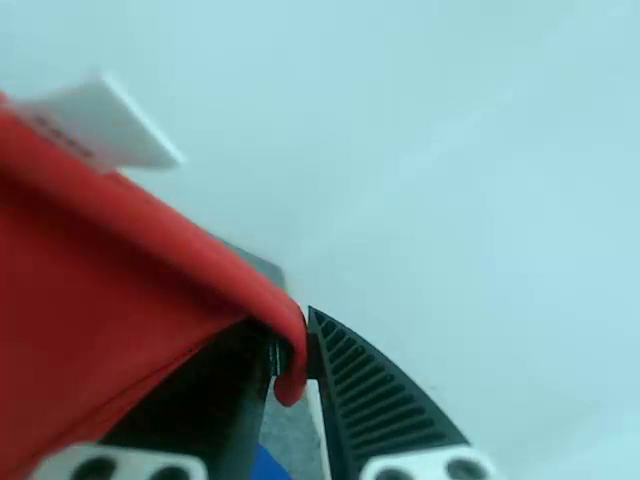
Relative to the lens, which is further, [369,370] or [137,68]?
[137,68]

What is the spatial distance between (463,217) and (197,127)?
36.7cm

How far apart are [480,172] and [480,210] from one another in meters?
0.054

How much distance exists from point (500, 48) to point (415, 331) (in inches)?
14.95

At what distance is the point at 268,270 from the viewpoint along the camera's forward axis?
2.384 ft

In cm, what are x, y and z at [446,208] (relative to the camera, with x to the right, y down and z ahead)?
(16.5, -4.5, 63.3)

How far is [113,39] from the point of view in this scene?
0.465 meters

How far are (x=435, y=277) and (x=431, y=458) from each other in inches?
22.02

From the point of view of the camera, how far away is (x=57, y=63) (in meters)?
0.460

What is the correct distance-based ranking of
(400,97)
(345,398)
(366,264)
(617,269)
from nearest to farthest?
1. (345,398)
2. (617,269)
3. (400,97)
4. (366,264)

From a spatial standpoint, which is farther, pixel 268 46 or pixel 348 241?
pixel 348 241

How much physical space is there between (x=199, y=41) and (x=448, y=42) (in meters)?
0.288

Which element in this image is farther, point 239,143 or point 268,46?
point 239,143

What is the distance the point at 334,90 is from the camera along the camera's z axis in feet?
1.825

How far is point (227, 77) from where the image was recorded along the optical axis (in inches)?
20.44

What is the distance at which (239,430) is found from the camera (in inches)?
3.36

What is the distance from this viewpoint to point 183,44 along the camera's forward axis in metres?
0.483

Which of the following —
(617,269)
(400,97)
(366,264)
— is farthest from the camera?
(366,264)

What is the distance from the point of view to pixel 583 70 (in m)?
0.560

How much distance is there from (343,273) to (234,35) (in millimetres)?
379

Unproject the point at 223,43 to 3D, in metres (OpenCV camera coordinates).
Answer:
(-0.113, -0.213, 0.488)

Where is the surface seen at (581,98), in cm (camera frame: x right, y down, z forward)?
(31.0, -17.4, 55.5)

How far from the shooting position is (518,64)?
58.5 centimetres
